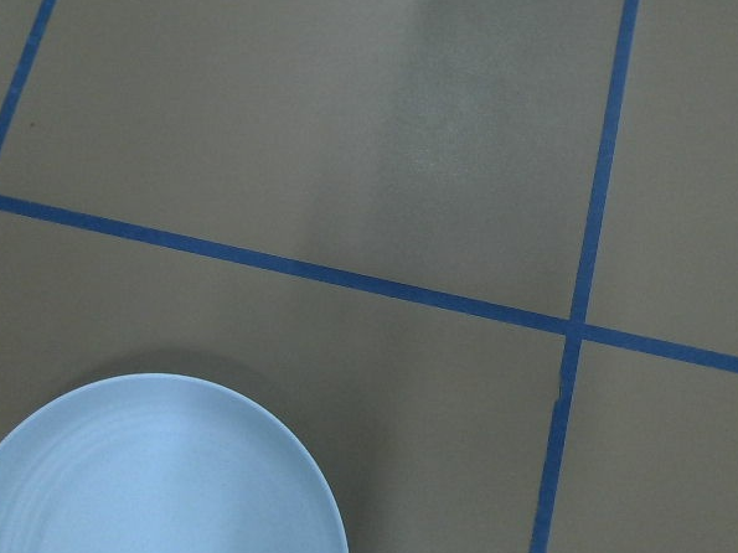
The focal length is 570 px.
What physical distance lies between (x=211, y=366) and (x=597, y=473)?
24.6cm

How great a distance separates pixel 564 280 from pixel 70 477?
32.6 cm

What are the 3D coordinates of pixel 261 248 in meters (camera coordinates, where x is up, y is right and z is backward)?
(0.018, -0.070, -0.375)

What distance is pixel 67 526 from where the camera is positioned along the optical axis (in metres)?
0.34

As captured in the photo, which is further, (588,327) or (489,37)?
(489,37)

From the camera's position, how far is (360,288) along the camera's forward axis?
36.9cm

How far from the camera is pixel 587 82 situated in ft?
1.28

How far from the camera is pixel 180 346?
366mm

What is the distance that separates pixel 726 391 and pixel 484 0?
30.5 centimetres

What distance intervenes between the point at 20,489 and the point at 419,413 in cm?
23.8

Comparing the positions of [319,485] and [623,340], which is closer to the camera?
[319,485]

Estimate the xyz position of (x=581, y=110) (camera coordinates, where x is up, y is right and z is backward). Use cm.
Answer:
(11.2, 14.4, -38.6)

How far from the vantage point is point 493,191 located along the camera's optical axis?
377 millimetres

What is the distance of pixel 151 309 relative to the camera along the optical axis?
37.0cm

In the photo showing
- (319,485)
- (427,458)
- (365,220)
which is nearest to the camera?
(319,485)

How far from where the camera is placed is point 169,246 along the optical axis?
1.236 ft

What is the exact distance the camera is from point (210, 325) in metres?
0.37

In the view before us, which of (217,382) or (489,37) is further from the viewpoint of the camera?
(489,37)

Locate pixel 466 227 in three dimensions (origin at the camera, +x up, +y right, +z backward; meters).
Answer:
(0.032, 0.064, -0.374)

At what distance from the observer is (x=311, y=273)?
0.37 meters

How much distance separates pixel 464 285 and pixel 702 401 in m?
0.16

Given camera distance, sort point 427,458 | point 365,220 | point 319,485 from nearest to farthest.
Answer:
point 319,485 < point 427,458 < point 365,220

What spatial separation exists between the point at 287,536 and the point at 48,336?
19.5 cm
